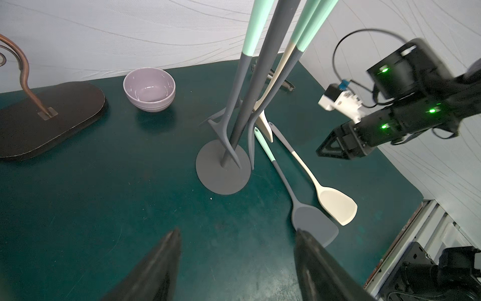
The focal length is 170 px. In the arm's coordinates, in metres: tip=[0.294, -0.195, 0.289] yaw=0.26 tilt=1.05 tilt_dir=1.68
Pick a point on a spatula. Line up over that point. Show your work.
Spatula: at (338, 204)
Where the gripper would land: (201, 254)
Gap right in the image: about 0.326 m
Gap up in the image: about 0.103 m
Image right, in the arm's axes = (cos(yaw), sin(yaw)) = (cos(0.26), sin(0.26)) = (0.966, 0.257)
Image up, in the arm's axes = (-sin(yaw), cos(yaw)) = (-0.257, 0.966)
Move = gap right * image right + gap up * image up = 0.326 * (0.966, 0.257) + 0.103 * (-0.257, 0.966) = (0.288, 0.183) m
New position = tip + move = (0.294, -0.195) + (0.288, 0.183) = (0.582, -0.012) m
Distance to move = sqrt(0.288^2 + 0.183^2) = 0.341 m
Already lined up (within 0.02 m)? 0.341 >= 0.02, so no
